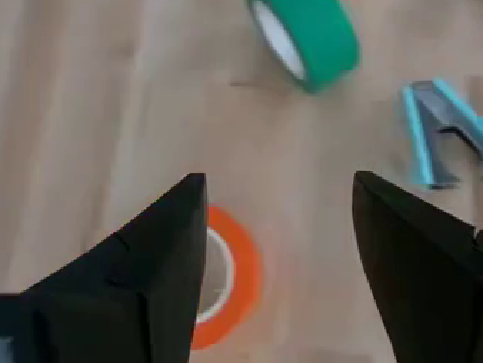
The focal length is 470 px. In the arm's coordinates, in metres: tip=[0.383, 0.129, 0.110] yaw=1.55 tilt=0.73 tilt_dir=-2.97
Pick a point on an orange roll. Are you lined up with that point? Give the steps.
Orange roll: at (225, 273)
Spot straight below the gripper: (311, 244)
Gap right in the image ≈ -0.039 m
Gap up in the image ≈ -0.014 m
Image right, in the arm's axes = (cos(yaw), sin(yaw)) = (cos(1.55), sin(1.55)) = (0.021, 1.000)
Image up, in the arm's axes = (-sin(yaw), cos(yaw)) = (-1.000, 0.021)
Move = gap right × image right + gap up × image up = -0.039 × (0.021, 1.000) + (-0.014) × (-1.000, 0.021) = (0.013, -0.039) m
Target = tip + move = (0.383, 0.129) + (0.013, -0.039) = (0.396, 0.090) m
Distance to move = √(0.013² + (-0.039)²) = 0.041 m
Lined up (within 0.02 m)? 0.041 ≥ 0.02, so no
